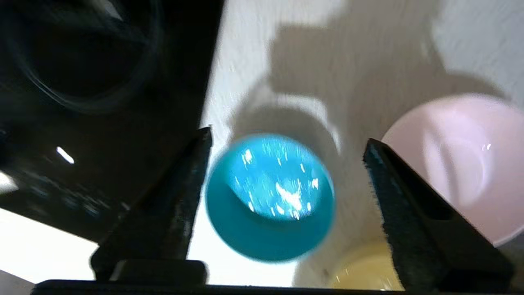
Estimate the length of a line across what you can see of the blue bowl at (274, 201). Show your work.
Real size ≈ 11.9 cm
Endpoints: (218, 160), (323, 238)
Apparent size = sqrt((323 - 218)^2 + (238 - 160)^2) = 131 px
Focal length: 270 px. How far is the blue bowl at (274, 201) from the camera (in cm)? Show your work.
Depth = focal length * real size / apparent size = 270 * 11.9 / 131 = 24.5 cm
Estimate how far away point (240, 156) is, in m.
0.26
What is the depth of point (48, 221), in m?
0.35
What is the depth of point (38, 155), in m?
0.33
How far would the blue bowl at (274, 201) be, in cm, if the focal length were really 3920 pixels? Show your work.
Depth = focal length * real size / apparent size = 3920 * 11.9 / 131 = 356.1 cm
